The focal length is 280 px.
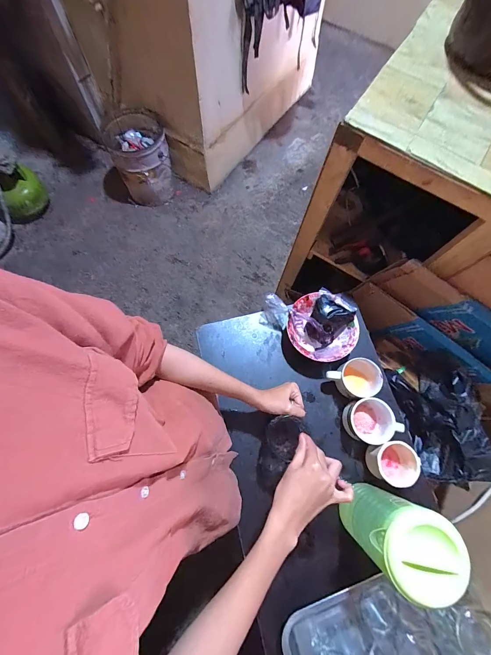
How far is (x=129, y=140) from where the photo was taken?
1.32 meters

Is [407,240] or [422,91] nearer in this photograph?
[422,91]

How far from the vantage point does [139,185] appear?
1.40 meters

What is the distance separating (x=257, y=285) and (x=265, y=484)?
1.01 meters

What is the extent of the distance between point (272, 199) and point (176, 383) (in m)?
1.39

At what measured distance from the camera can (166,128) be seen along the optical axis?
1.33 meters

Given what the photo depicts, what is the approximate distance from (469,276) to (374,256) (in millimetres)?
233

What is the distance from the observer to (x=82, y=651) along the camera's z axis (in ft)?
0.58

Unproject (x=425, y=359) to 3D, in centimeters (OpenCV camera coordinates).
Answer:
(47.8, 8.5, 74.9)

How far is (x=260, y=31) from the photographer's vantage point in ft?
4.00

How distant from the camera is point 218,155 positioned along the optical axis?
56.00 inches

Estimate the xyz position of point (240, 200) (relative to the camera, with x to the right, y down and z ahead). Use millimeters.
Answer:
(-31, -716, 1588)

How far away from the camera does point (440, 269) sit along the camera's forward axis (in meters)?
0.58

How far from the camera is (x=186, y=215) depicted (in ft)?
4.94

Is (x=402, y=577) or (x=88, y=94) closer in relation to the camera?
(x=402, y=577)

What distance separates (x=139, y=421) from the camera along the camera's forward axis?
278 mm

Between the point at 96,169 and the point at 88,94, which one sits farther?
the point at 96,169

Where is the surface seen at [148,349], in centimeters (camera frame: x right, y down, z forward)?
(-13.5, 3.0, 39.2)

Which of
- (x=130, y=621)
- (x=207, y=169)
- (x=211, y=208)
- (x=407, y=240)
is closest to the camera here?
(x=130, y=621)

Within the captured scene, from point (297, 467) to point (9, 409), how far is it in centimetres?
34.2

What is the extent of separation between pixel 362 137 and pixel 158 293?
1.16 m

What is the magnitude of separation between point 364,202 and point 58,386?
2.649 feet

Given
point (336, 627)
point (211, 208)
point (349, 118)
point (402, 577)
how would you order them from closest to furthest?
point (402, 577) → point (349, 118) → point (336, 627) → point (211, 208)
